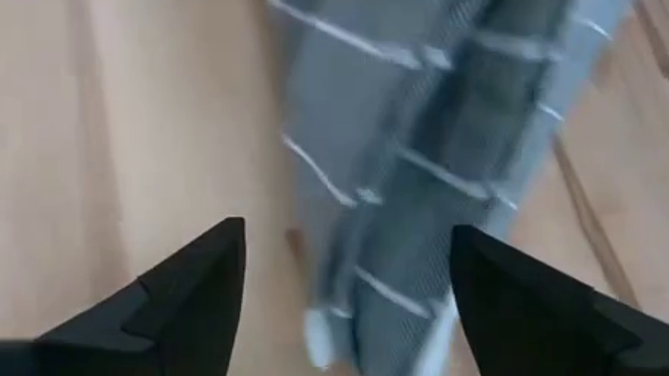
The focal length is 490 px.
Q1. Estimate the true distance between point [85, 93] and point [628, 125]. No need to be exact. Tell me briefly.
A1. Estimated: 8 inches.

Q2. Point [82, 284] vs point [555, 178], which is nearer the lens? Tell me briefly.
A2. Point [82, 284], I think.

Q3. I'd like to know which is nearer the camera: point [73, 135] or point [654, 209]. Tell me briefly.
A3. Looks like point [73, 135].

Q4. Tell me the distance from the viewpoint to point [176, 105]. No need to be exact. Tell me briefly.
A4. Looks like 6 inches.

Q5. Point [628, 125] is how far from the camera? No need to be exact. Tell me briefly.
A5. Approximately 8 inches.

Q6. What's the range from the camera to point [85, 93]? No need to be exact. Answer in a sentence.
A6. That's 6 inches.

